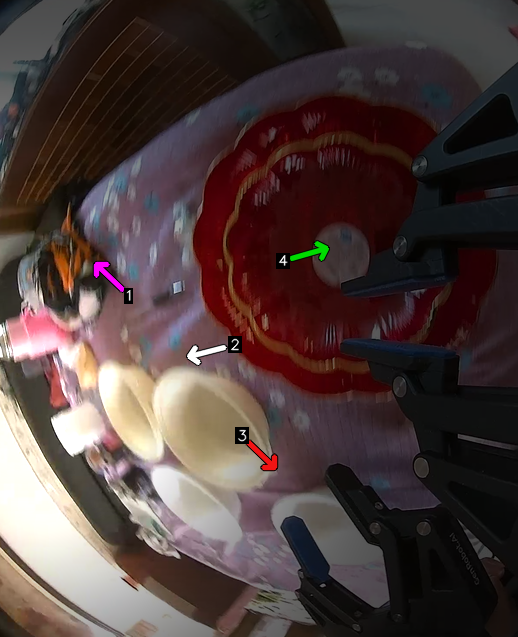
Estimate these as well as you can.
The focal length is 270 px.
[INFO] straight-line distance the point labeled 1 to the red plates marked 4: 29.2 centimeters
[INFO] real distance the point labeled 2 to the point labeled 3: 16.1 centimeters
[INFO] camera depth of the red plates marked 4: 19.1 centimeters
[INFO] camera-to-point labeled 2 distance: 28.6 centimeters
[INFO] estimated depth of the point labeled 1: 30.3 centimeters
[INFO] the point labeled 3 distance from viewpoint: 27.5 centimeters
